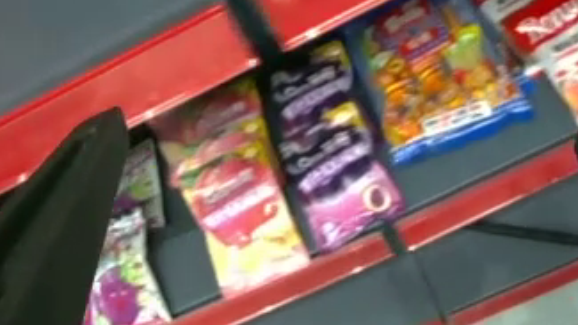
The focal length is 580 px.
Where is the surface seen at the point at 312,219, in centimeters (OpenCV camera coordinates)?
(2.7, 6.7, 68.3)

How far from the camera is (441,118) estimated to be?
0.653 metres

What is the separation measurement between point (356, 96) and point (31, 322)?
655mm

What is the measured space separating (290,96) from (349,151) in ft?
0.381

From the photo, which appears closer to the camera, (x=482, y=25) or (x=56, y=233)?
(x=56, y=233)

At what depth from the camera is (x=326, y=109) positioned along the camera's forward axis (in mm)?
726

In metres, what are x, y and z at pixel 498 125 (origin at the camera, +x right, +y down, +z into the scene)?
(0.233, -0.041, 0.647)

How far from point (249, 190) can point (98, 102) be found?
14.80 inches

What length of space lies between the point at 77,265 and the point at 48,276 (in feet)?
0.038

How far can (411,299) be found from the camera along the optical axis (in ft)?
3.295

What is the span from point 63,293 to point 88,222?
0.57 inches

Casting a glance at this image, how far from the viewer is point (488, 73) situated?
65.6 centimetres

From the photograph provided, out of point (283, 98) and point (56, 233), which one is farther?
point (283, 98)

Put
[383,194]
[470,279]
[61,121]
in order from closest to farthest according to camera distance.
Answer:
[61,121] → [383,194] → [470,279]

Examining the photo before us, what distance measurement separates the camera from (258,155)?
2.325ft

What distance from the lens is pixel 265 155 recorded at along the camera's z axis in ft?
2.327

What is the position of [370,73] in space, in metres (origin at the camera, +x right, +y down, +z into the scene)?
(0.098, -0.105, 0.703)

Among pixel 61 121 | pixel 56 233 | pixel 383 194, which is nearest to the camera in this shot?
pixel 56 233

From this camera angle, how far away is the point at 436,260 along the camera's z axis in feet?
3.322

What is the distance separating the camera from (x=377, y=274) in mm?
1035

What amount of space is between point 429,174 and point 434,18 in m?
0.191

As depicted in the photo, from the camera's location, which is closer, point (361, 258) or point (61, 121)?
point (61, 121)

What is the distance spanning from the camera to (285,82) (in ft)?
2.515
